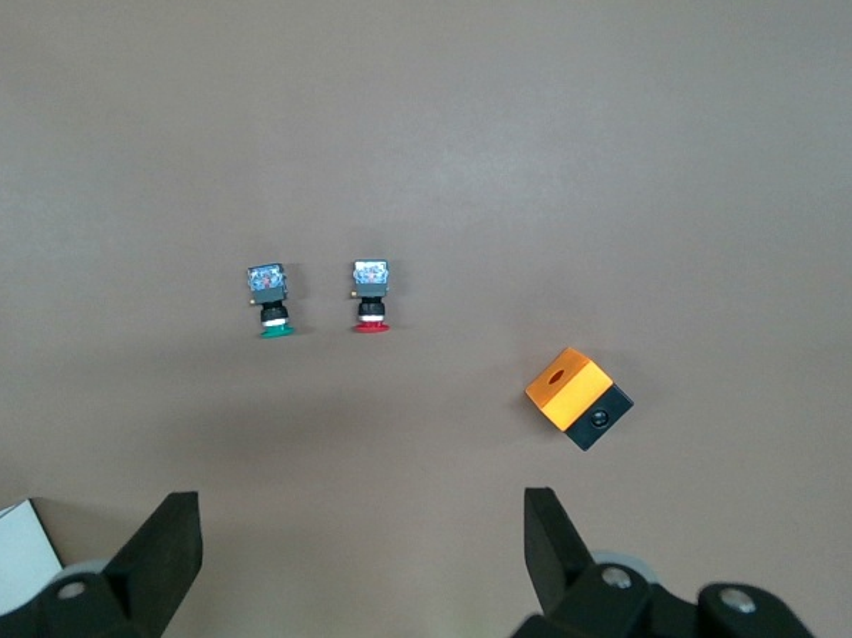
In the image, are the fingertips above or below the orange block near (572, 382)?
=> below
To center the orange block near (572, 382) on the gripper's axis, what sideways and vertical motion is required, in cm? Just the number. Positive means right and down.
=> [18.8, 6.9]
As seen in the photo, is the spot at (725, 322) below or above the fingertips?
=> above
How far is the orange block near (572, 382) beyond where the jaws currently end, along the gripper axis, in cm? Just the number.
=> 38.1
